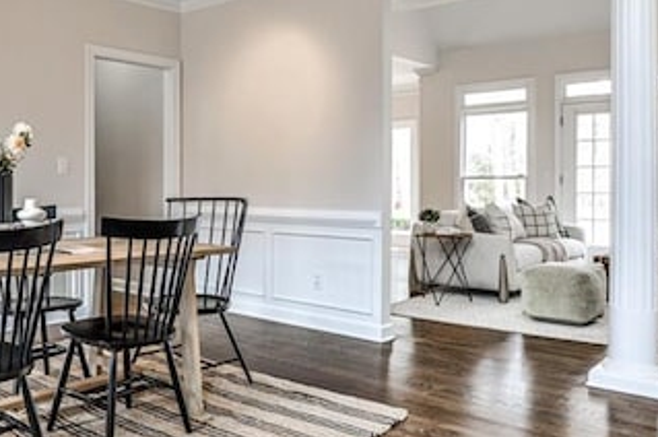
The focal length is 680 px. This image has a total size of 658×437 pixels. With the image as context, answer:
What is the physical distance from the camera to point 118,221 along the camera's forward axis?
2509 millimetres

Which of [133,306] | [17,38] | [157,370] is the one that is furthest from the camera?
[133,306]

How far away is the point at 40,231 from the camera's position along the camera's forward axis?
2043 mm

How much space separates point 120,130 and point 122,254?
3638 mm

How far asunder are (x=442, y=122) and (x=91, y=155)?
5.66 meters

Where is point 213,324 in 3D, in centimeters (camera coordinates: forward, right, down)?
(489, -85, 77)

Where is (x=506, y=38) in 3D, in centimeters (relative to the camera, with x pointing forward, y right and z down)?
(890, 212, -224)

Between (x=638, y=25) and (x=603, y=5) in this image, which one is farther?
(x=603, y=5)

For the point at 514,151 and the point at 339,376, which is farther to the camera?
the point at 514,151

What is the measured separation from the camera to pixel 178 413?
307 cm

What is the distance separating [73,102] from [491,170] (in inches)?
232

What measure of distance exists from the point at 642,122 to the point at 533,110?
523cm

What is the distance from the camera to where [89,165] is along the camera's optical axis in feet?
16.0

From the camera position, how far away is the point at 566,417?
3.35m

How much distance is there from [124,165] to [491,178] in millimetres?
4918

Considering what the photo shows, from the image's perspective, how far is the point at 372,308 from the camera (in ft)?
15.5

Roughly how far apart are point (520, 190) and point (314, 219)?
4703 mm

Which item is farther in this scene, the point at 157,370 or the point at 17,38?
the point at 17,38

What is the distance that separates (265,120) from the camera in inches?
203

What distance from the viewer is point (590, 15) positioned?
8.18 metres

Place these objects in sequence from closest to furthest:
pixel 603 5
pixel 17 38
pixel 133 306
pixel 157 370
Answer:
pixel 157 370 < pixel 17 38 < pixel 133 306 < pixel 603 5

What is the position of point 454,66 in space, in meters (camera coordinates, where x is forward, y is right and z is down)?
(9.35, 1.59, -2.00)

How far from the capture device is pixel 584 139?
858cm
